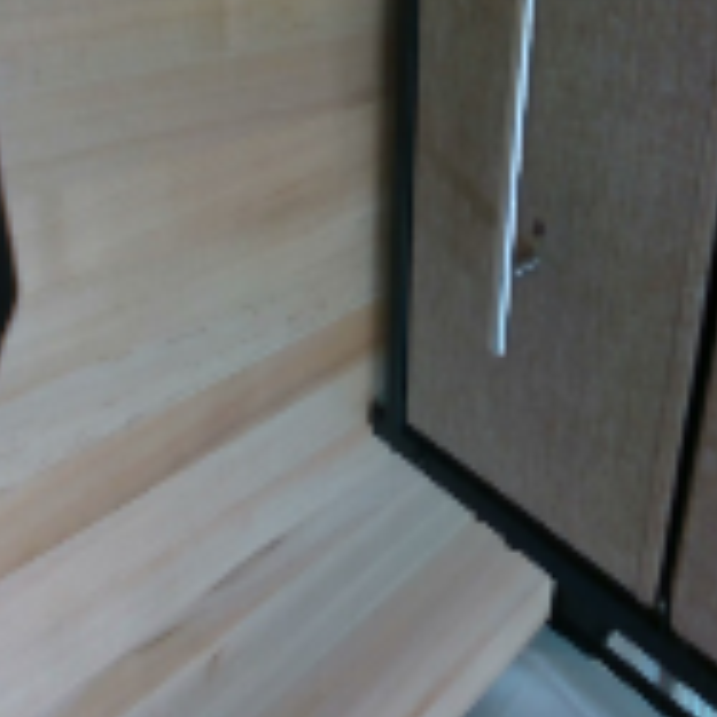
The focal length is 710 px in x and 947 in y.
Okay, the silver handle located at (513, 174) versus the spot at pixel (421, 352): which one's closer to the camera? silver handle located at (513, 174)
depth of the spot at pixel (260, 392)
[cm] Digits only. 48
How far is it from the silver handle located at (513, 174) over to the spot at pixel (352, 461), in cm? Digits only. 22
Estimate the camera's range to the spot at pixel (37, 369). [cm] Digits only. 38
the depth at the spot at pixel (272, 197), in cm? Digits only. 45
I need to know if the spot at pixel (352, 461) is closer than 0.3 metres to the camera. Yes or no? No
